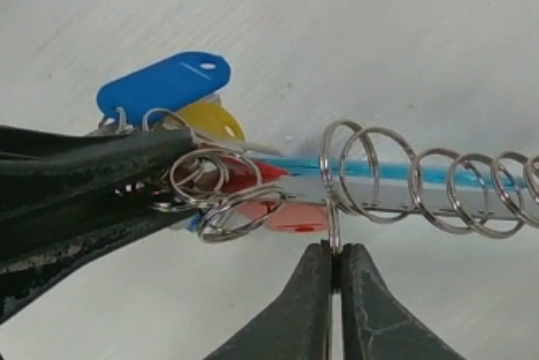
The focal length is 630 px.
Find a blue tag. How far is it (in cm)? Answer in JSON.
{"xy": [186, 77], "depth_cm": 17.6}
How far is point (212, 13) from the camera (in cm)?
30.8
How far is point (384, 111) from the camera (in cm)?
28.3
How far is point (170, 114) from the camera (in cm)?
17.0
